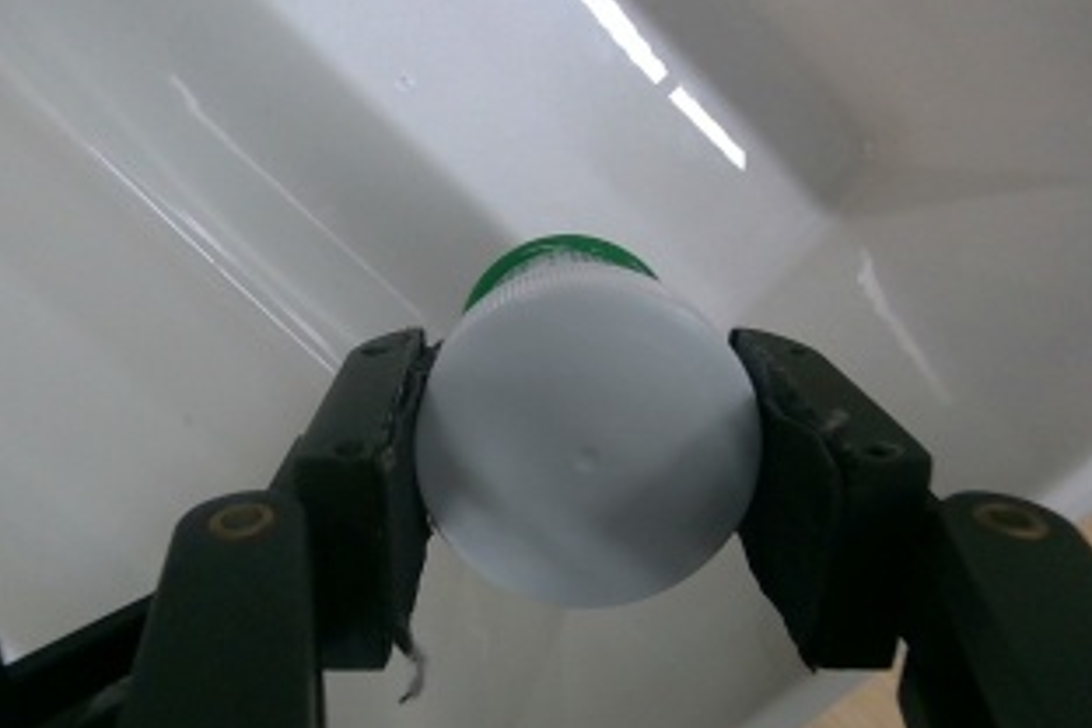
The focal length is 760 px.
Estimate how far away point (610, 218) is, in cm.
20.5
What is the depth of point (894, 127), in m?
0.19
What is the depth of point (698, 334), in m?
0.09
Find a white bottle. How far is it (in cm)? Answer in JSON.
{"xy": [582, 446], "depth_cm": 8.7}
